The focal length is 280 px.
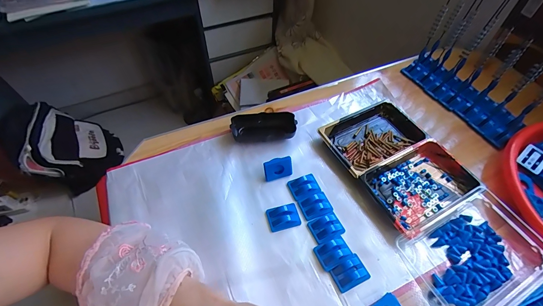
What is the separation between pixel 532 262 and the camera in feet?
1.194

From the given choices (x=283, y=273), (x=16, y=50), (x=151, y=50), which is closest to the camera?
(x=283, y=273)

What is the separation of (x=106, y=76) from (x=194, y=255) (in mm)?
1380

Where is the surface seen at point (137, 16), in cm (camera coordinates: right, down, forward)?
(-46.1, -46.8, 95.1)

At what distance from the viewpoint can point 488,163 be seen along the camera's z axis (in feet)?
1.536

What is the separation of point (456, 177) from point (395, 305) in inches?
9.28

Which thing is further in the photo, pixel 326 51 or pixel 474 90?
pixel 326 51

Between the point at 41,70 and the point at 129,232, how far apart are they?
4.174 ft

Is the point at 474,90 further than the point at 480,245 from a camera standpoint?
Yes

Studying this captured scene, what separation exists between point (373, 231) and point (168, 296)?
10.82 inches

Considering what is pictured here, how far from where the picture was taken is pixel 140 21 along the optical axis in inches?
39.14

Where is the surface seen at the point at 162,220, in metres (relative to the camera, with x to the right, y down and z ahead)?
(-0.157, 0.097, 0.399)

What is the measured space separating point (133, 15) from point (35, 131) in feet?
2.064

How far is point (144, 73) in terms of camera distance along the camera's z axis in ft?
4.684

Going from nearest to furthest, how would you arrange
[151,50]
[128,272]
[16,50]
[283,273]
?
1. [128,272]
2. [283,273]
3. [16,50]
4. [151,50]

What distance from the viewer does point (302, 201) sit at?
0.409 meters

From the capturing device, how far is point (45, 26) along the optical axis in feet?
2.840

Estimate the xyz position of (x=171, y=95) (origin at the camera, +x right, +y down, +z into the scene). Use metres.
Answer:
(-0.575, -0.331, 1.589)

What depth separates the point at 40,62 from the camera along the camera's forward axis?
1.136 meters

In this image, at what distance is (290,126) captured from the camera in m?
0.472

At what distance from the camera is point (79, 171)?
1232 millimetres

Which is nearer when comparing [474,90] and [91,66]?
[474,90]

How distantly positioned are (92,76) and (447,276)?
5.186 ft
